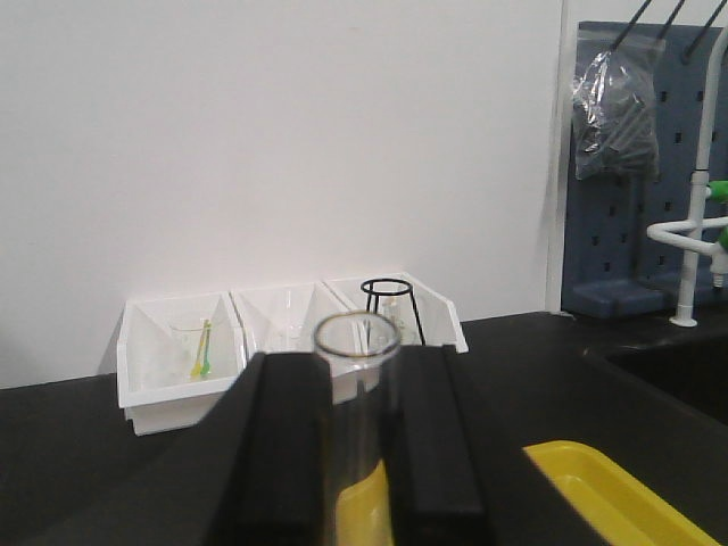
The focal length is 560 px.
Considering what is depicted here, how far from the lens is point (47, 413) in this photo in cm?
75.5

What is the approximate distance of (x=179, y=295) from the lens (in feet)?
2.898

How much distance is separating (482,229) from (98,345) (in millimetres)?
677

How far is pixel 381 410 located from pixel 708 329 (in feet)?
3.667

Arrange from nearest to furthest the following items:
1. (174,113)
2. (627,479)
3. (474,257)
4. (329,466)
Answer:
(329,466), (627,479), (174,113), (474,257)

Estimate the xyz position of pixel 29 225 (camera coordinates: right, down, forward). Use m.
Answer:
(-0.451, -0.034, 0.794)

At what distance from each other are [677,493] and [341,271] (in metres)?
0.563

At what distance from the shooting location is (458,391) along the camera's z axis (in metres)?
0.098

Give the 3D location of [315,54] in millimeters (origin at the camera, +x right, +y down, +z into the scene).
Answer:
(-55, -304, 873)

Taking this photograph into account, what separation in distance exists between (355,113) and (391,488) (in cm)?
86.6

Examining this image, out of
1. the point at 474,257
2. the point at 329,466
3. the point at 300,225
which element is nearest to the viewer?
the point at 329,466

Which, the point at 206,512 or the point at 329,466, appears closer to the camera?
the point at 206,512

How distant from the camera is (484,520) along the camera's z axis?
0.069 metres

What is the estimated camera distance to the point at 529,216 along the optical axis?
1064mm

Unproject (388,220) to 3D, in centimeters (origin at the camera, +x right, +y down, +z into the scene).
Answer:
(6.5, -5.2, 97.3)

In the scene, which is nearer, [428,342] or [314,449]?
[314,449]

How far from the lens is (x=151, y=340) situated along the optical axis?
85.2 centimetres

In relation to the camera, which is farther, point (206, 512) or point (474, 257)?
point (474, 257)

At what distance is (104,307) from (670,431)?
78.8cm

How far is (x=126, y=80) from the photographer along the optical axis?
0.796 metres

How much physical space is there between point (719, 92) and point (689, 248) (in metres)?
0.441

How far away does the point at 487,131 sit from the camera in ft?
3.275

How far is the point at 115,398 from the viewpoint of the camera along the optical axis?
0.793 metres
